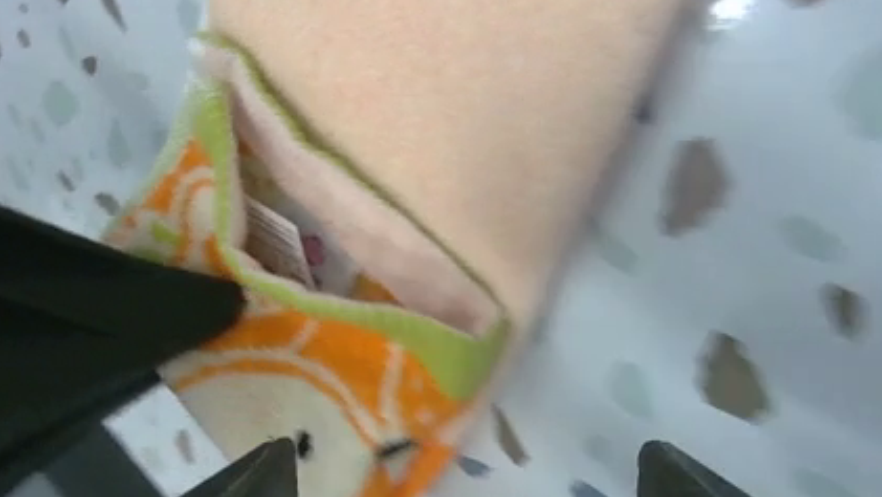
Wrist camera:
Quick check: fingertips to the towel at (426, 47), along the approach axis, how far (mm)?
84mm or so.
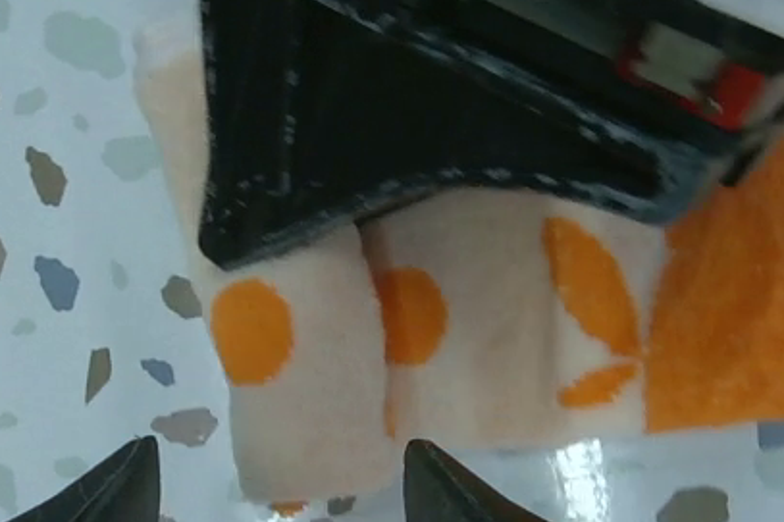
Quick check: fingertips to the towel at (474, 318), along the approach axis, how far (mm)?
60mm or so.
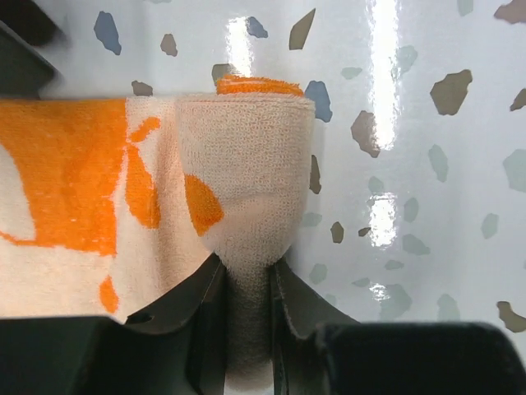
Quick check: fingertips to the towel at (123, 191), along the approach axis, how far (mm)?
23mm or so.
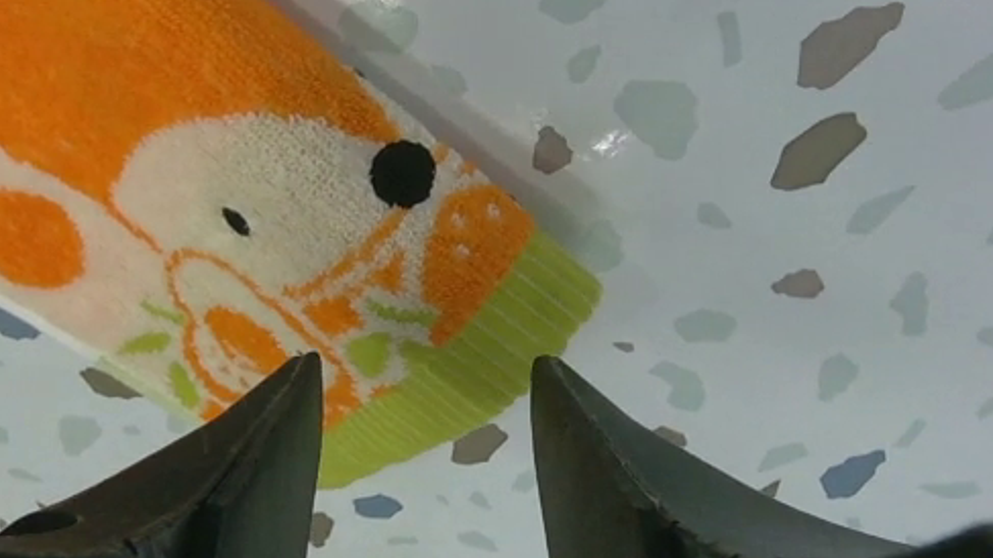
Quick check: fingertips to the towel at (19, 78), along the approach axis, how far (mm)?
64mm or so.
